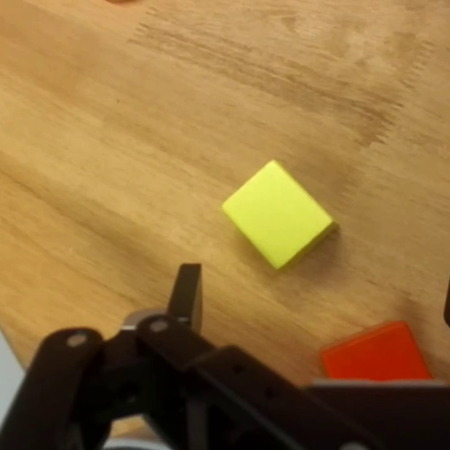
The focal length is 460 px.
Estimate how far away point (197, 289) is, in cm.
13.7
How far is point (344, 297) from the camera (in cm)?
19.1
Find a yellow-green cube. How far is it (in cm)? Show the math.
Pixel: (279, 214)
Edges: (247, 181), (308, 248)
Size in the image = √((308 - 247)² + (248 - 181)²) = 91 px
Physical size ≈ 3.5 cm
Distance = focal length · physical size / size in the image = 460 · 3.5 / 91 = 17.7 cm
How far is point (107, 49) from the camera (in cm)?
23.2
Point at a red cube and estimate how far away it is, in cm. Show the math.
Pixel: (376, 352)
Edges: (320, 353), (420, 350)
Size in the image = √((420 - 320)² + (353 - 350)²) = 100 px
Physical size ≈ 3.6 cm
Distance = focal length · physical size / size in the image = 460 · 3.6 / 100 = 16.6 cm
